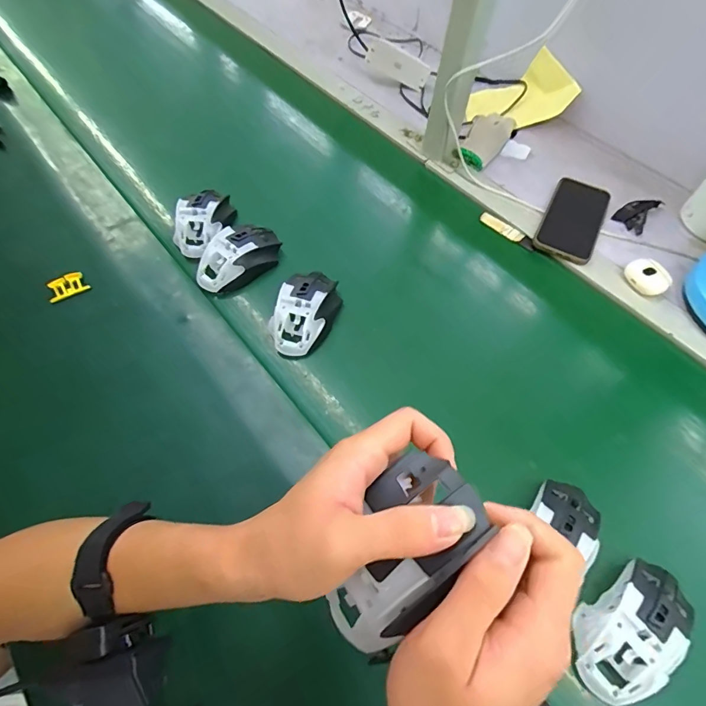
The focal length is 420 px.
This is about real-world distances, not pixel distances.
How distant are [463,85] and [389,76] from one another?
270 mm

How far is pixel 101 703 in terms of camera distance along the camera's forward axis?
0.244m

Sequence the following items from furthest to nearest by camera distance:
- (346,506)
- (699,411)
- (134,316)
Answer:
(699,411) > (134,316) > (346,506)

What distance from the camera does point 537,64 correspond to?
2.419 feet

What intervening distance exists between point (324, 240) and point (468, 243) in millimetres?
917

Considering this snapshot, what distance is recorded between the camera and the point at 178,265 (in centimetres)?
54.1

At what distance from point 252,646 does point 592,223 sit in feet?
2.133

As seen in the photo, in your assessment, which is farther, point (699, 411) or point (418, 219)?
point (418, 219)

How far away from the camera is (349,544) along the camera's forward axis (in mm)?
186

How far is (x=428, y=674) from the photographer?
0.176 metres

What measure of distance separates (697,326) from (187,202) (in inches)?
25.55

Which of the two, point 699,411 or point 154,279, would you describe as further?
point 699,411

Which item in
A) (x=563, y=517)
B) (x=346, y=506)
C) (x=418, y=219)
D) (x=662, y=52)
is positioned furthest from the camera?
(x=418, y=219)

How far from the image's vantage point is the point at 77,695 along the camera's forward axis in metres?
0.247

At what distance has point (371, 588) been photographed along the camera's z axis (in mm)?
208

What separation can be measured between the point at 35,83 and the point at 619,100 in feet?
3.319

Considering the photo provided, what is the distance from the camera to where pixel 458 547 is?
0.648ft

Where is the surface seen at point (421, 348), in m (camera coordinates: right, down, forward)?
(0.178, -0.012, 1.102)

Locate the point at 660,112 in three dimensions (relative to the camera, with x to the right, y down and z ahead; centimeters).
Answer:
(45.9, -36.0, 63.2)

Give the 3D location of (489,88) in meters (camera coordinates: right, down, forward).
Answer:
(0.252, -0.487, 0.779)

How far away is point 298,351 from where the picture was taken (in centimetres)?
47.3

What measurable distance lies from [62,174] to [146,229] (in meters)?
0.181

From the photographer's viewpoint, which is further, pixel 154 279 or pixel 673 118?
pixel 673 118
